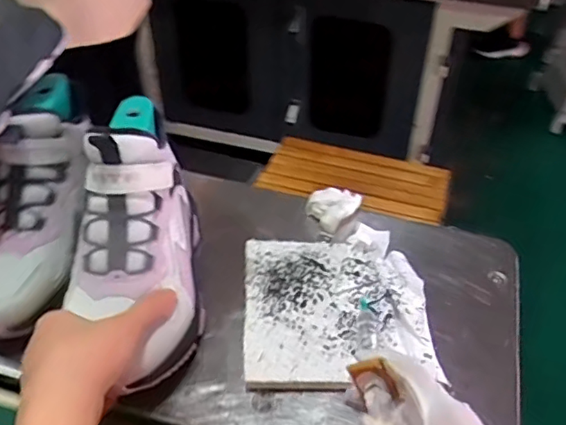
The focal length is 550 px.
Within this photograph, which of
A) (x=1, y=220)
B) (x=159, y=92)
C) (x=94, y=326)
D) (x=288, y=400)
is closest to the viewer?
(x=94, y=326)

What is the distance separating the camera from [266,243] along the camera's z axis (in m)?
0.548

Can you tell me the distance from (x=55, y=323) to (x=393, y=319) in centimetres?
27.3

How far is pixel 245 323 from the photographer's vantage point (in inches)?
18.81

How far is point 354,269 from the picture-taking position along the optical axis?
0.515 metres

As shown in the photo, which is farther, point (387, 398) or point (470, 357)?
point (470, 357)

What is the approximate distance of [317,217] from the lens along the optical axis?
1.949 feet

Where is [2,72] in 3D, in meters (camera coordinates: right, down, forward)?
(-0.231, -0.115, 0.466)

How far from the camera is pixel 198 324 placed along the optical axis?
1.570ft

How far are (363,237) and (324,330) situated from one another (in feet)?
0.345

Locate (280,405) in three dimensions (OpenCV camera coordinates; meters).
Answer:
(-0.002, 0.154, 0.438)

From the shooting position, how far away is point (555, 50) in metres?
2.268

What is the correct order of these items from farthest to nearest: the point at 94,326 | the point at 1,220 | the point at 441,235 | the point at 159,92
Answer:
the point at 159,92
the point at 441,235
the point at 1,220
the point at 94,326

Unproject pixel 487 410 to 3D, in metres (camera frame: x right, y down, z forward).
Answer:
(0.168, 0.162, 0.441)

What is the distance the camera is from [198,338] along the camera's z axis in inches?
18.73

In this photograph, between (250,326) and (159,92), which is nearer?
(250,326)

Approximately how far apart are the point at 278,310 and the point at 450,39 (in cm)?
129.7

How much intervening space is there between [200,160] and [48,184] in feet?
4.833

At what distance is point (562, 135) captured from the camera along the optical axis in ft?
7.255

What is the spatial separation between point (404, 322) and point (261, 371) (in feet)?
0.443

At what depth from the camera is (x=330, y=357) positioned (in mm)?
452

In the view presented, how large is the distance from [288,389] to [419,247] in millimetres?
218

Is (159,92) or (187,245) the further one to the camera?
(159,92)
